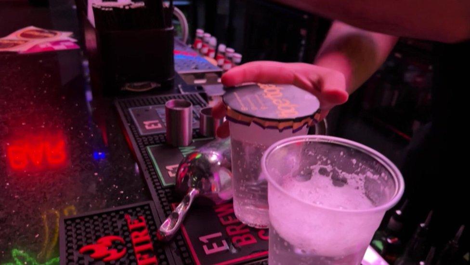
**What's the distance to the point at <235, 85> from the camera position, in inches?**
Approximately 17.4 in.

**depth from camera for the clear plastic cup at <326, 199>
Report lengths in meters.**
Estimated at 0.368 m.

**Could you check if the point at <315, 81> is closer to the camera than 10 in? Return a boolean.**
false

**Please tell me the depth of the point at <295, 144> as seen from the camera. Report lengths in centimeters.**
37.3 cm or so.

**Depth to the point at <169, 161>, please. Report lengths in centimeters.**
I'd say 55.0 cm.

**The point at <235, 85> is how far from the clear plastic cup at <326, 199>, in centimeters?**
Close to 13.0 cm.

